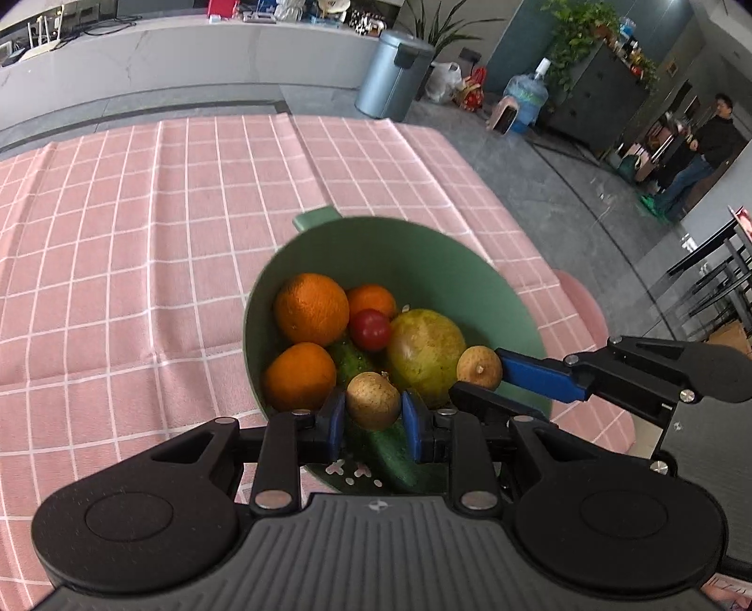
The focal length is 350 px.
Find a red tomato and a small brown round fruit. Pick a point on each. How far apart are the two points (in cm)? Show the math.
Red tomato: at (370, 330), depth ≈ 22.0 cm
Small brown round fruit: at (373, 401), depth ≈ 13.5 cm
Offset across the image ≈ 2.5 cm
Depth offset = 22.0 − 13.5 = 8.5 cm
Straight-line distance = √(offset across the image² + depth offset²) = √(2.5² + 8.5²) = 8.9 cm
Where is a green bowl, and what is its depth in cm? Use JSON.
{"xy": [423, 244], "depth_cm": 25.3}
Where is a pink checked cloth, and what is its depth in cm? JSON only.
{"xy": [141, 234], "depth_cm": 25.4}
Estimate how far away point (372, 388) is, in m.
0.14
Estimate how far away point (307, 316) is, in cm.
19.1
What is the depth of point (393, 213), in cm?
37.3
